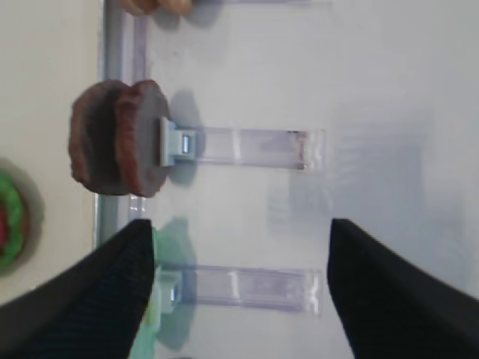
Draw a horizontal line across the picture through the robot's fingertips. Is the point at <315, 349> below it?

Yep.

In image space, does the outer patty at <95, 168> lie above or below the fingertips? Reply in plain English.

The outer patty at <95, 168> appears above the fingertips in the image.

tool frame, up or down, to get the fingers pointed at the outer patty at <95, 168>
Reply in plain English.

It's down in the gripper's frame.

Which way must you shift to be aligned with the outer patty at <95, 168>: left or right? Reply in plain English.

Looks like left.

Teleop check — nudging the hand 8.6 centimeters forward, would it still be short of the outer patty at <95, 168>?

yep

